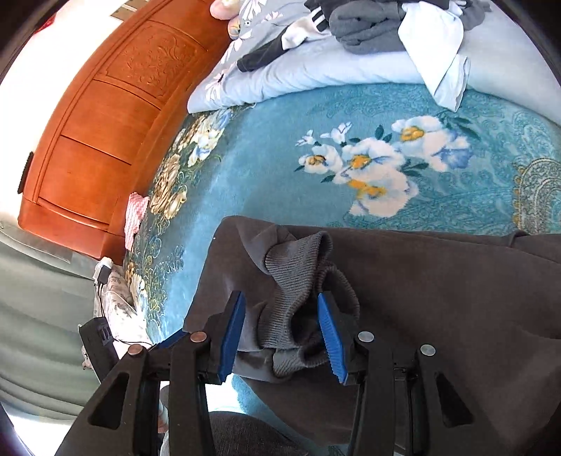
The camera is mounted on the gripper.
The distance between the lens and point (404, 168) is 19 cm.
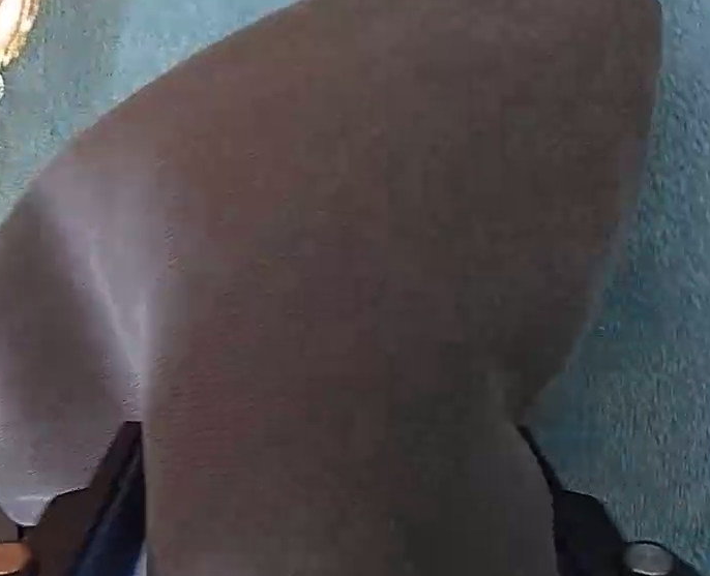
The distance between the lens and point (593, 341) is 13 cm.
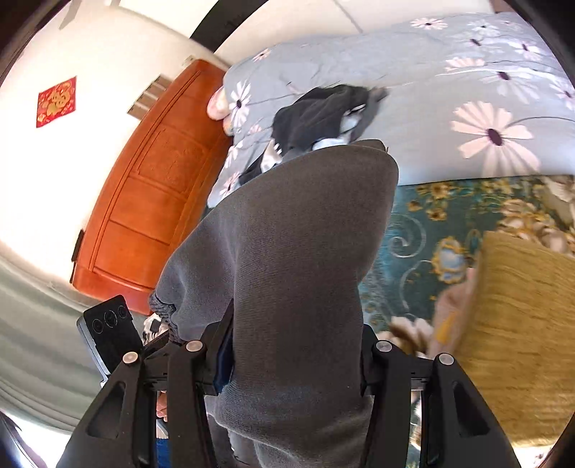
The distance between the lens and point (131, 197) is 91 cm.
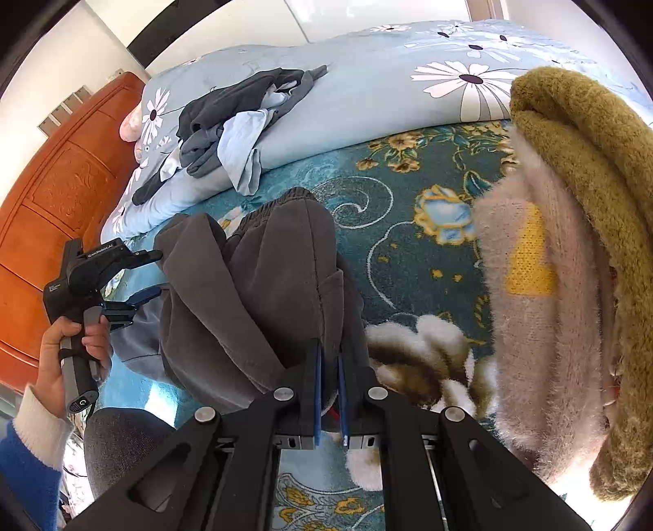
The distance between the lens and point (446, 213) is 24 cm.
